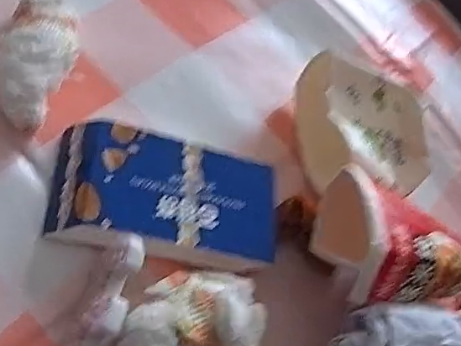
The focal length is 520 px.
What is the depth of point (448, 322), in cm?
22.6
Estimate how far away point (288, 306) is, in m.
0.252
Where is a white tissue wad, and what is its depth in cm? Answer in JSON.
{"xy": [36, 61], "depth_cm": 22.4}
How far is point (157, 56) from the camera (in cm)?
27.8
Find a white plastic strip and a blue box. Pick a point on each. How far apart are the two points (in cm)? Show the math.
White plastic strip: pixel (103, 305), depth ~ 21.3 cm
Blue box: pixel (166, 204), depth ~ 22.8 cm
Gap across the image ~ 5.0 cm
Depth gap = 22.8 - 21.3 = 1.5 cm
Distance = sqrt(gap across the image**2 + depth gap**2) = sqrt(5.0**2 + 1.5**2) = 5.2 cm
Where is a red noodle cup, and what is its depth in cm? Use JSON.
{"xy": [401, 246], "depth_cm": 21.1}
